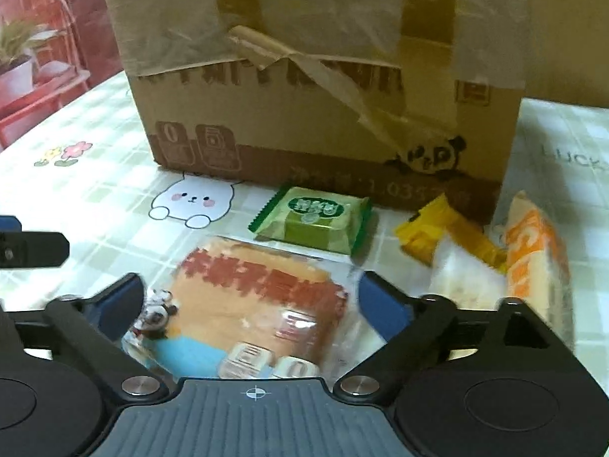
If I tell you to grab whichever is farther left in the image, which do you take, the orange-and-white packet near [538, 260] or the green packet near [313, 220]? The green packet
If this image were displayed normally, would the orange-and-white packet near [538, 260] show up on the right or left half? Right
